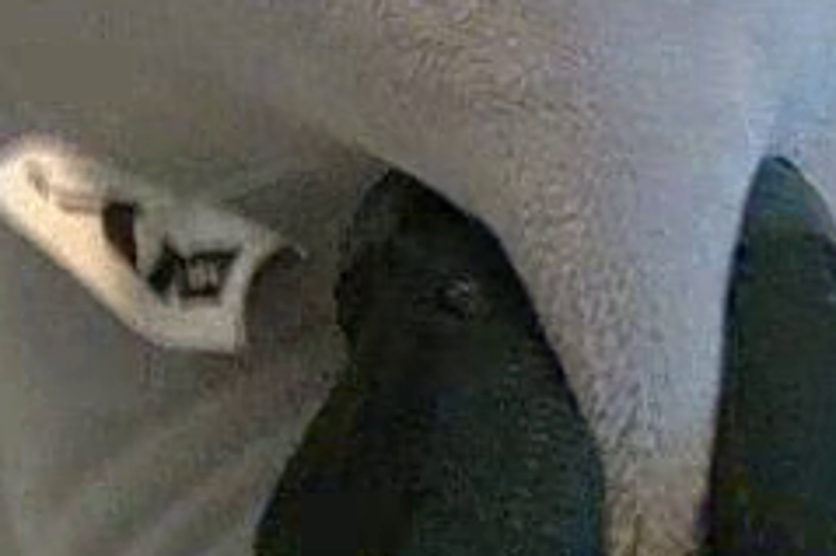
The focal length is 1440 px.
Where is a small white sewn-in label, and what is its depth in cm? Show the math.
Position in the image: (169, 260)
Opposite edges: (97, 295), (145, 182)
Size in the image = sqrt((145 - 97)**2 + (295 - 182)**2) = 123 px
Real size ~ 1.0 cm
Distance = focal length * real size / size in the image = 1440 * 1.0 / 123 = 11.7 cm
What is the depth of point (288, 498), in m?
0.065
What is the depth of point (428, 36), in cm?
8.1
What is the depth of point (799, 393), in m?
0.065
